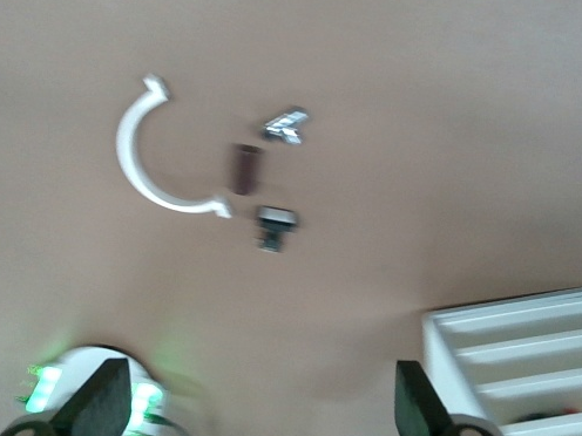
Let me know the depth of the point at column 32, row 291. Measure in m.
0.682 m

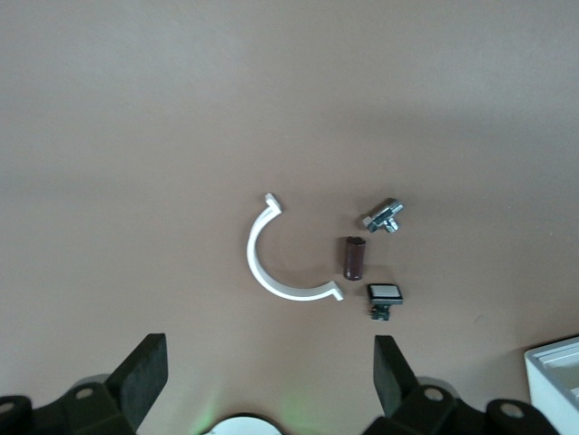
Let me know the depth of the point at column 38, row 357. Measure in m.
0.613 m

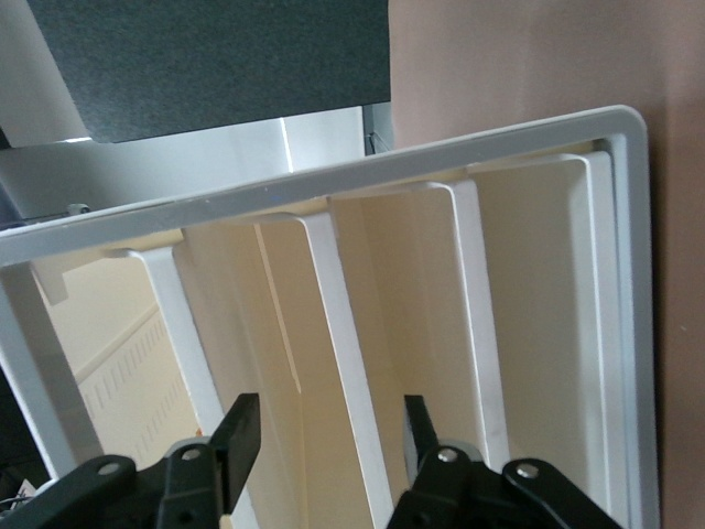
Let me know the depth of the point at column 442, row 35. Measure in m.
0.402 m

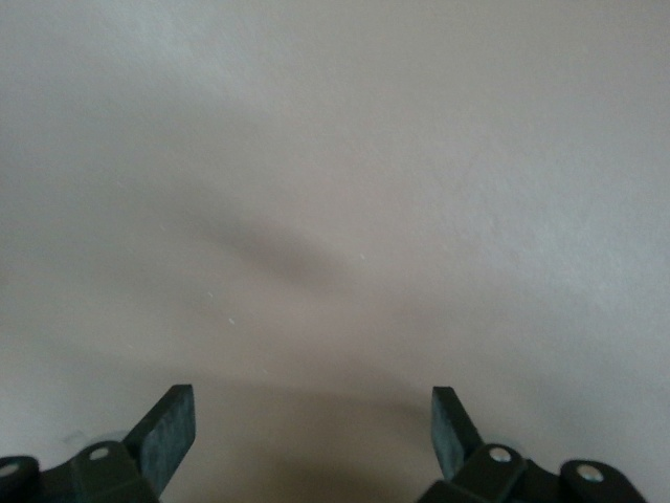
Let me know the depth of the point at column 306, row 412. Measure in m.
0.319 m

